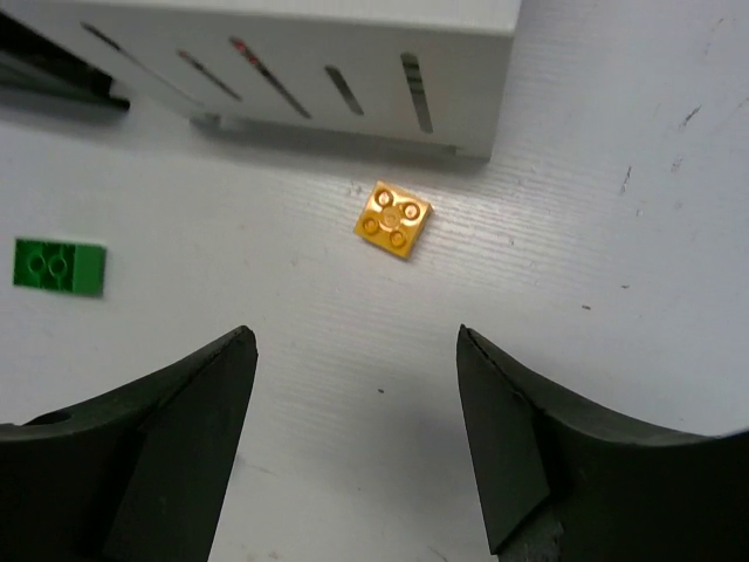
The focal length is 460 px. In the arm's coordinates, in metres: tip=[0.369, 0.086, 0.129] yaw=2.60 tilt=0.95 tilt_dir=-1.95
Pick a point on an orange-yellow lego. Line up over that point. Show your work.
Orange-yellow lego: at (391, 223)
Spot straight below the gripper: (408, 326)
Gap right in the image ≈ -0.005 m
Gap up in the image ≈ 0.055 m
Image right, in the arm's axes = (cos(yaw), sin(yaw)) = (cos(2.60), sin(2.60)) = (-0.857, 0.516)
Image up, in the arm's axes = (-sin(yaw), cos(yaw)) = (-0.516, -0.857)
Move = gap right × image right + gap up × image up = -0.005 × (-0.857, 0.516) + 0.055 × (-0.516, -0.857) = (-0.024, -0.050) m
New position = tip + move = (0.369, 0.086) + (-0.024, -0.050) = (0.345, 0.036) m
Length of the move = √((-0.024)² + (-0.050)²) = 0.055 m
Lined up before moving (within 0.02 m)? 0.055 ≥ 0.02, so no
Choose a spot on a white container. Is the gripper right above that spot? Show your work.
White container: at (396, 69)
Spot straight below the gripper: (408, 326)
Gap right in the image ≈ 0.012 m, ignoring height (the point only appears left of the landing spot because of the viewpoint)
Gap up in the image ≈ 0.093 m
Image right, in the arm's axes = (cos(yaw), sin(yaw)) = (cos(2.60), sin(2.60)) = (-0.857, 0.516)
Image up, in the arm's axes = (-sin(yaw), cos(yaw)) = (-0.516, -0.857)
Move = gap right × image right + gap up × image up = 0.012 × (-0.857, 0.516) + 0.093 × (-0.516, -0.857) = (-0.058, -0.074) m
New position = tip + move = (0.369, 0.086) + (-0.058, -0.074) = (0.311, 0.012) m
Length of the move = √((-0.058)² + (-0.074)²) = 0.094 m
Lined up (within 0.02 m)? 0.094 ≥ 0.02, so no
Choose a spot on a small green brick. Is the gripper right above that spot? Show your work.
Small green brick: at (50, 266)
Spot straight below the gripper: (408, 326)
Gap right in the image ≈ -0.220 m
Gap up in the image ≈ 0.034 m
Image right, in the arm's axes = (cos(yaw), sin(yaw)) = (cos(2.60), sin(2.60)) = (-0.857, 0.516)
Image up, in the arm's axes = (-sin(yaw), cos(yaw)) = (-0.516, -0.857)
Move = gap right × image right + gap up × image up = -0.220 × (-0.857, 0.516) + 0.034 × (-0.516, -0.857) = (0.171, -0.143) m
New position = tip + move = (0.369, 0.086) + (0.171, -0.143) = (0.540, -0.057) m
Length of the move = √(0.171² + (-0.143)²) = 0.223 m
Lined up (within 0.02 m)? 0.223 ≥ 0.02, so no
